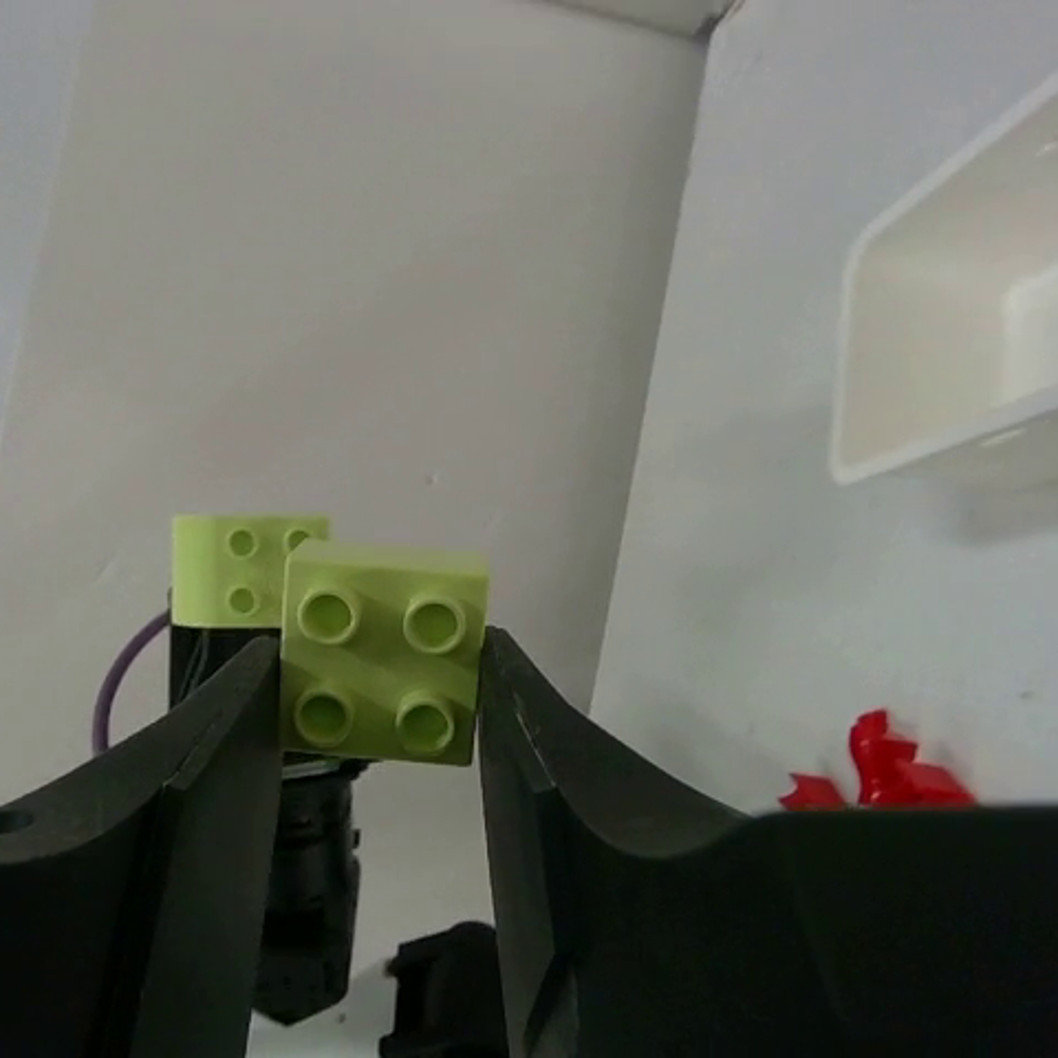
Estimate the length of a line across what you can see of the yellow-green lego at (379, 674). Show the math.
Real size ≈ 3.2 cm
Edge pixels: (373, 756), (390, 549)
Size in the image = √((390 - 373)² + (756 - 549)²) = 208 px
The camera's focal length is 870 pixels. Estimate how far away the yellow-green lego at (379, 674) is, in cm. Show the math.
Depth = focal length × real size / size in the image = 870 × 3.2 / 208 = 13.4 cm
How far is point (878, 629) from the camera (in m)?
0.367
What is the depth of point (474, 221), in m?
0.797
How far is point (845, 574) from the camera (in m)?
0.399
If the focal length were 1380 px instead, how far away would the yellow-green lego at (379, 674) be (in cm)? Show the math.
Depth = focal length × real size / size in the image = 1380 × 3.2 / 208 = 21.2 cm
